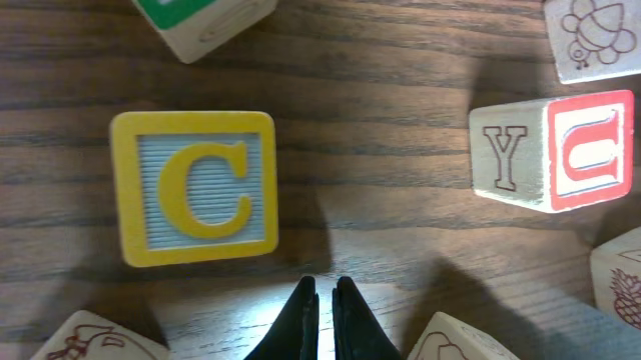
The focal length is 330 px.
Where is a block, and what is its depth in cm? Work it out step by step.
Location: (551, 144)
Opposite edges: (548, 99), (561, 211)
Apparent size = sqrt((561 - 548)**2 + (211 - 99)**2) = 113 px
Actual size ~ 3.0 cm
Depth = focal length * actual size / apparent size = 330 * 3.0 / 113 = 8.8 cm
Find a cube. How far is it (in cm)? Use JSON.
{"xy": [593, 25], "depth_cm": 9.9}
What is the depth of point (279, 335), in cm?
6.2
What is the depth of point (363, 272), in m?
0.11
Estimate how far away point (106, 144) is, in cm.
8.5
